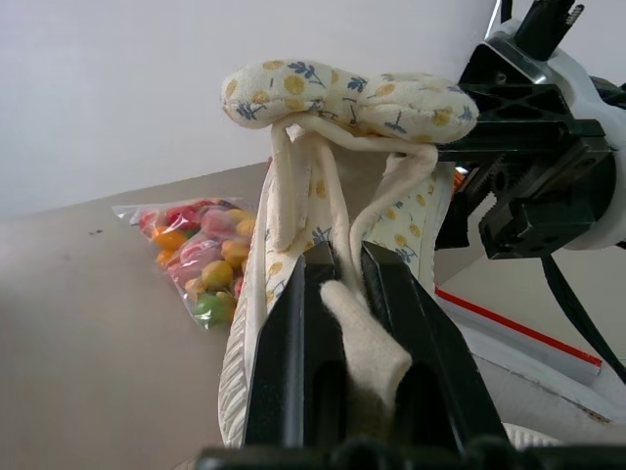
(1) Assess if point [596, 226] is at a larger distance from the camera than point [336, 203].
(A) No (B) Yes
Solution: (B)
(2) Give me the direct distance from point [596, 226] to point [537, 410].
(A) 3.3 centimetres (B) 14.5 centimetres (C) 5.4 centimetres (D) 8.8 centimetres
Solution: (B)
(3) For point [305, 174] and point [537, 410], which is farther from the camera?
(A) point [305, 174] (B) point [537, 410]
Solution: (B)
(4) What is the depth value of point [493, 153]?
(A) 8.6 centimetres (B) 12.6 centimetres
Solution: (B)
(5) Point [233, 103]: less than 6 centimetres from camera?
(A) Yes (B) No
Solution: (B)
(6) Depth of point [567, 418] from the viewer?
(A) 22.9 centimetres (B) 11.3 centimetres
Solution: (A)
(7) So how far is point [305, 174] from point [567, 418]?
(A) 66.5 centimetres (B) 39.7 centimetres (C) 111.5 centimetres (D) 23.7 centimetres
Solution: (D)
